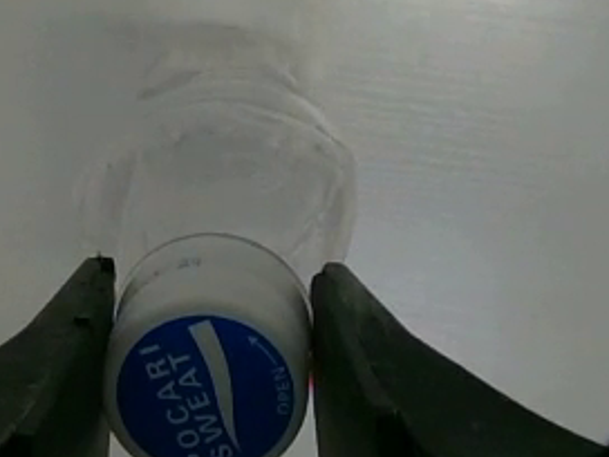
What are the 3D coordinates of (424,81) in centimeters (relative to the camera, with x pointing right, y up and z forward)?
(4.4, 5.5, 33.1)

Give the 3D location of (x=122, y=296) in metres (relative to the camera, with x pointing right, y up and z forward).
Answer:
(-0.027, -0.010, 0.131)

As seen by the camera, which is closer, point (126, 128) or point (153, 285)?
point (153, 285)

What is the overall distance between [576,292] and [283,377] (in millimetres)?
261

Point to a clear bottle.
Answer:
(227, 175)

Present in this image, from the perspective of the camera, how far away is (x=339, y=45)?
1.069ft

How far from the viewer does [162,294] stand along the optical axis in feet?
0.395

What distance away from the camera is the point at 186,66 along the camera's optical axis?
1.073 ft

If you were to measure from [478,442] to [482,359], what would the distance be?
0.298m

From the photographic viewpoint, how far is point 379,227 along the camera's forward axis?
349 millimetres

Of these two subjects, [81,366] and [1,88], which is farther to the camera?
[1,88]

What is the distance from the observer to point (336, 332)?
0.382 ft

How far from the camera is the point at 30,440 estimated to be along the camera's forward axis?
0.077 metres

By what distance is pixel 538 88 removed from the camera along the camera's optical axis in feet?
1.091

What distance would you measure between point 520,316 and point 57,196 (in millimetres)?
190

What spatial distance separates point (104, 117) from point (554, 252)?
7.17 inches

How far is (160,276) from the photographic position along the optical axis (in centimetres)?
12.4

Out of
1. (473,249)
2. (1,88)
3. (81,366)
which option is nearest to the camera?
(81,366)
